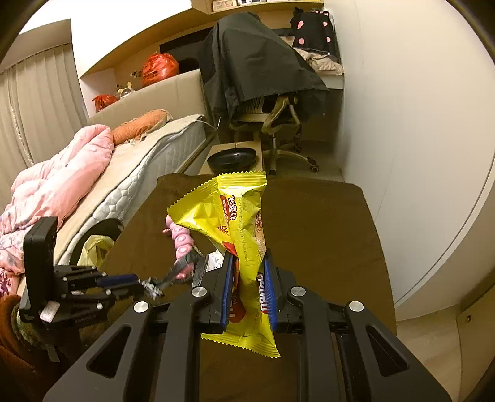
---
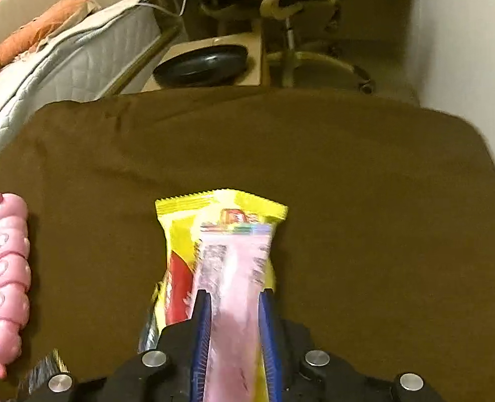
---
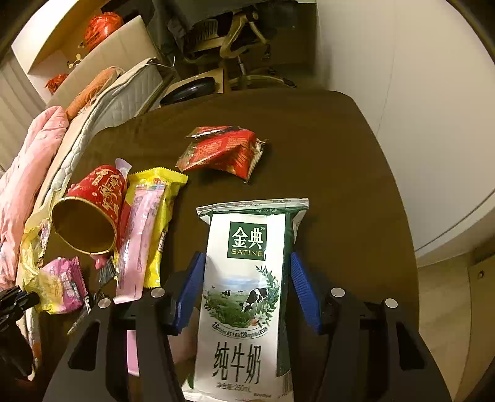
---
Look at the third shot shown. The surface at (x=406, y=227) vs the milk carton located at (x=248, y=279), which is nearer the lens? Depth-wise, of the surface at (x=406, y=227) and the milk carton located at (x=248, y=279), the nearer is the milk carton located at (x=248, y=279).
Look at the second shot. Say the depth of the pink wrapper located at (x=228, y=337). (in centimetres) The estimated depth of the pink wrapper located at (x=228, y=337) from the camera is 12.4 cm.
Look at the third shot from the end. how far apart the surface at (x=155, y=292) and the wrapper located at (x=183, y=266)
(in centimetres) As the crow flies, the surface at (x=155, y=292) to the wrapper located at (x=183, y=266) is 5.5 cm.
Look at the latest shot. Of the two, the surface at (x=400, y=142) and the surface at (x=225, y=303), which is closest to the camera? Depth-wise, of the surface at (x=400, y=142) and the surface at (x=225, y=303), the nearer is the surface at (x=225, y=303).
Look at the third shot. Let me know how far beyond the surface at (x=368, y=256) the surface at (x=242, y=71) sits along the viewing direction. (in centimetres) The depth gap between the surface at (x=368, y=256) and the farther surface at (x=242, y=71) is 86.8 cm.
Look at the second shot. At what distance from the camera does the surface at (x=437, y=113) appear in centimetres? The camera sees the surface at (x=437, y=113) at a depth of 25.4 cm.
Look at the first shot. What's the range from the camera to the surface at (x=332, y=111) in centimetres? The distance from the camera to the surface at (x=332, y=111) is 132.0 cm.
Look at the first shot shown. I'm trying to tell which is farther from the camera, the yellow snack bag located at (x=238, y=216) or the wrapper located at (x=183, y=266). Seen from the camera, of the yellow snack bag located at (x=238, y=216) and the wrapper located at (x=183, y=266) the further one is the wrapper.
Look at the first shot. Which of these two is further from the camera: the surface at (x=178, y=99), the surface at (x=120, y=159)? Between the surface at (x=178, y=99) and the surface at (x=120, y=159), the greater distance from the camera belongs to the surface at (x=178, y=99).
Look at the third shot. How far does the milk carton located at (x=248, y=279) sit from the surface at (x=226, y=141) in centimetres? The Euclidean distance from the surface at (x=226, y=141) to the milk carton located at (x=248, y=279) measures 12.7 cm.
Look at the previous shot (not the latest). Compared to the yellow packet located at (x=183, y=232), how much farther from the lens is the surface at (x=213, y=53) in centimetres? Measured from the camera, the surface at (x=213, y=53) sits behind the yellow packet located at (x=183, y=232) by 62.1 cm.
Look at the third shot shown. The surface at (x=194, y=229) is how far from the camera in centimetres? The surface at (x=194, y=229) lies at roughly 16.8 cm from the camera.
